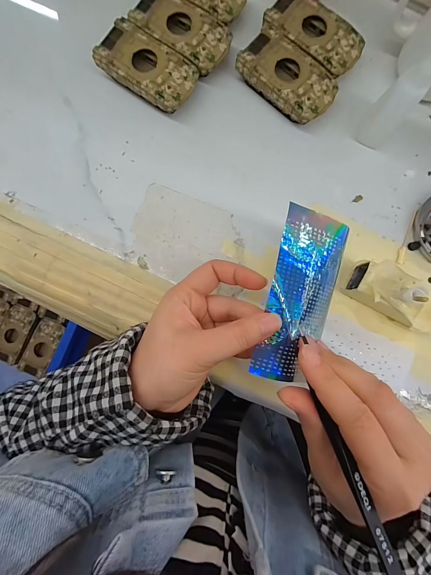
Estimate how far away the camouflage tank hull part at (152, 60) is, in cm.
27.1
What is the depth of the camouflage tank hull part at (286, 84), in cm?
27.1
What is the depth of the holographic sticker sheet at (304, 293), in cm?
19.2
